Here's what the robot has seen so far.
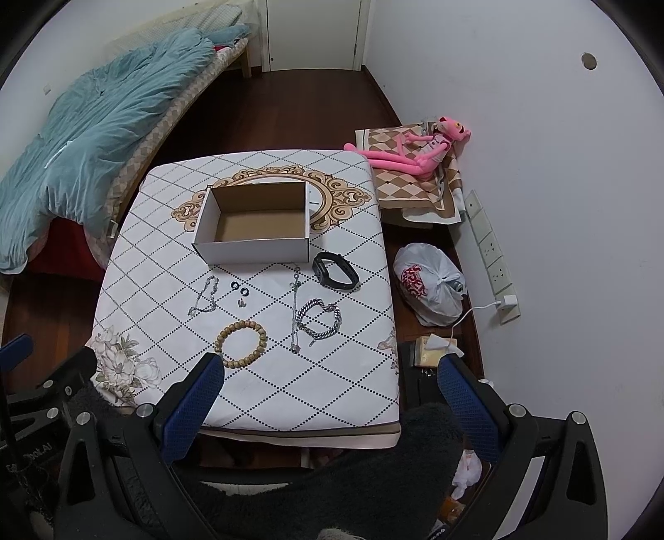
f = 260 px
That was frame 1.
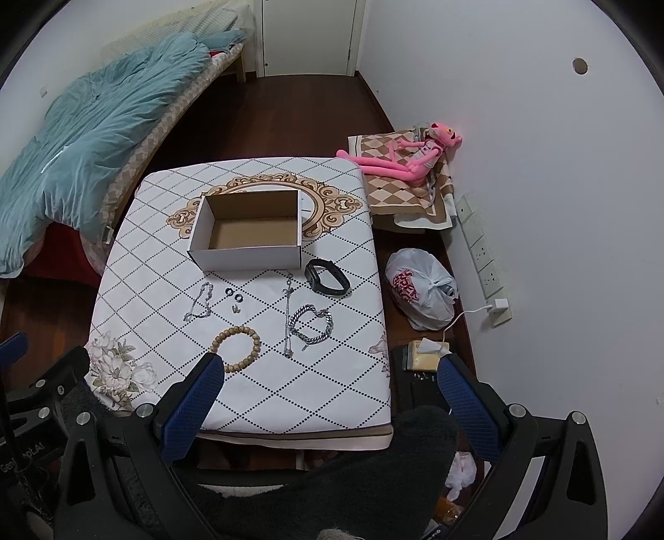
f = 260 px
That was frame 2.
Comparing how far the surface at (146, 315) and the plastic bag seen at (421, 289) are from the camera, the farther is the plastic bag seen at (421, 289).
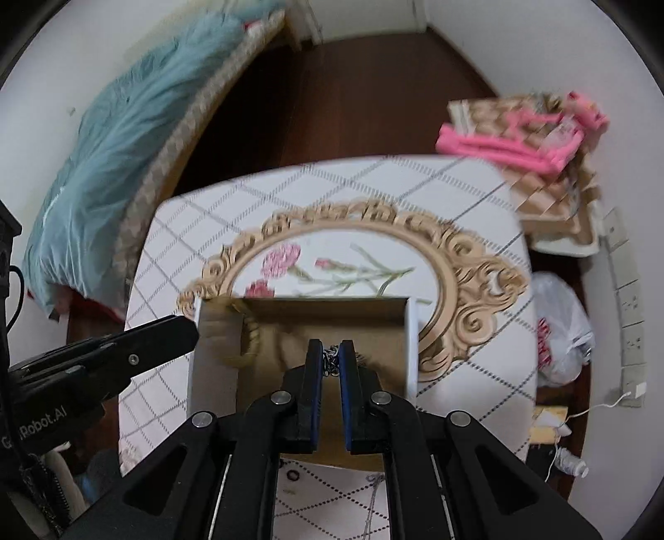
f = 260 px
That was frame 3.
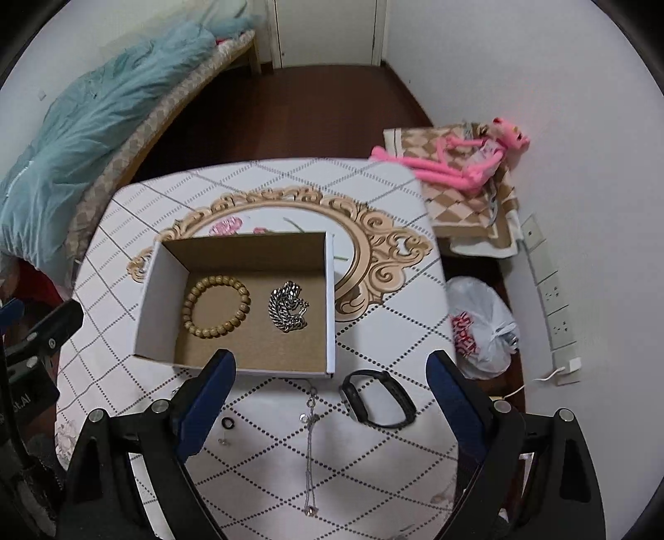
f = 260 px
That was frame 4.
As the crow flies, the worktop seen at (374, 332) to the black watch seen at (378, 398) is 7 cm.
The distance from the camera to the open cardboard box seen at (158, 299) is 22 cm.
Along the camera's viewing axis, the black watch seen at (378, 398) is 23 cm out.
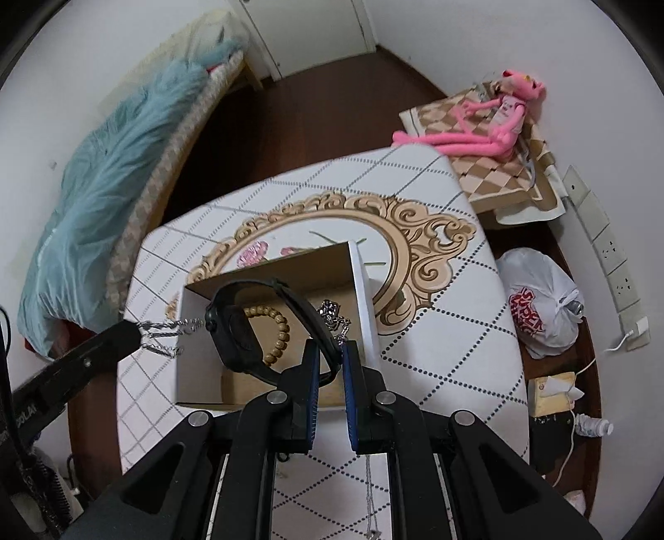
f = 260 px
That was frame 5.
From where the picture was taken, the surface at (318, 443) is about 21 cm away.
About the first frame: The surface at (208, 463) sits 49 cm from the camera.
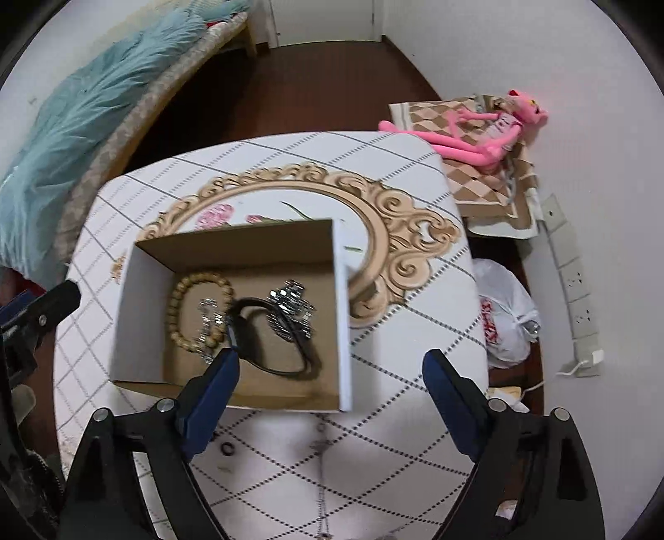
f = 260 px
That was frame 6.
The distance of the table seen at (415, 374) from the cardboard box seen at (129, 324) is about 25 cm.
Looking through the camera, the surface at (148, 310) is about 19 cm away.
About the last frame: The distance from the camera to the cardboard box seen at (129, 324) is 16 cm.
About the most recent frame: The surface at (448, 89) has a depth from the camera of 82 cm.
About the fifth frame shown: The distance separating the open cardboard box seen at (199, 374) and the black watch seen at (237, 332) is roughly 15 cm.
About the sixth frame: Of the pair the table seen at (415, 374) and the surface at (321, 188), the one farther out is the surface at (321, 188).
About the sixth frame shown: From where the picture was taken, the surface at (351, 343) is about 21 cm away.
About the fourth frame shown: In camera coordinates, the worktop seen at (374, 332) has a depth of 26 cm.
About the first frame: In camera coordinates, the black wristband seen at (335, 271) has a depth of 43 cm.
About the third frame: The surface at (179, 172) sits 62 cm from the camera.
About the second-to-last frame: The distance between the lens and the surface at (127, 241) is 50 cm.
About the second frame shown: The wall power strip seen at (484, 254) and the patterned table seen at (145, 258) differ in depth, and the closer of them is the patterned table.
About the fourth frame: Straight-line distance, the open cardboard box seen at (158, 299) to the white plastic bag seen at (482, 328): 62 cm.
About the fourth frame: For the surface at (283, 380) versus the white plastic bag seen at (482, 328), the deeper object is the white plastic bag seen at (482, 328).
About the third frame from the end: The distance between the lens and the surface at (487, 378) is 61 cm.
